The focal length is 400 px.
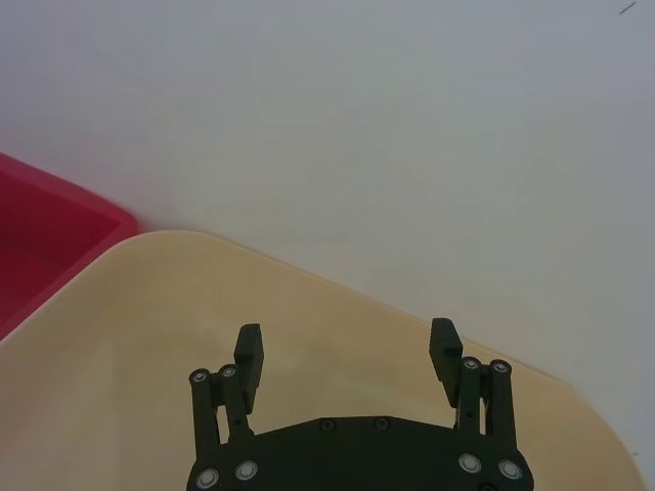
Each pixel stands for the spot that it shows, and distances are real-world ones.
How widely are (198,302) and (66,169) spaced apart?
0.423 ft

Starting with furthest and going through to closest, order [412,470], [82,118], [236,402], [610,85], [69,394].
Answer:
[82,118] > [69,394] > [610,85] > [236,402] > [412,470]

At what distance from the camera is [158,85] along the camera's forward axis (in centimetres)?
22.3

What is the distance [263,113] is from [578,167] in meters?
0.163

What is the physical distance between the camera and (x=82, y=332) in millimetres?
215

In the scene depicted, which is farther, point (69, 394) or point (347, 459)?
point (69, 394)

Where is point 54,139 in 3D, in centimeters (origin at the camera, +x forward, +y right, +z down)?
(26.0, -17.9, -6.9)

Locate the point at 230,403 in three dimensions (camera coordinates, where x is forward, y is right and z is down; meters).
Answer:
(0.128, -0.032, 0.051)

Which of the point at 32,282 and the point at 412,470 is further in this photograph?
the point at 32,282

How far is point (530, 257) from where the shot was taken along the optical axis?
0.748 feet

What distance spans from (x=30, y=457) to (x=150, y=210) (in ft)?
0.498

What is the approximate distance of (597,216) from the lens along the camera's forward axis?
20.7cm

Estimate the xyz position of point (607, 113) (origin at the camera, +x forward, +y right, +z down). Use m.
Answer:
(0.180, 0.126, -0.060)

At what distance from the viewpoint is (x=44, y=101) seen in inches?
9.72

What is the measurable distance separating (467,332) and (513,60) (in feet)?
0.549

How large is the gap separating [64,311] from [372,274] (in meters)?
0.171

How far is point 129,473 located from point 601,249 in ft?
0.905

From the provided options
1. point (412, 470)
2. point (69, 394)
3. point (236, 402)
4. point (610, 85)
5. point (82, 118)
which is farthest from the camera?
point (82, 118)

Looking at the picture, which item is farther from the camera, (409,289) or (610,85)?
(409,289)

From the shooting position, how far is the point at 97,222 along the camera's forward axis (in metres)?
0.252

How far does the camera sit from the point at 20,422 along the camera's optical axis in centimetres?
18.9

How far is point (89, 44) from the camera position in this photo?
21.9 cm

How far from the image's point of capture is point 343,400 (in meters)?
0.257
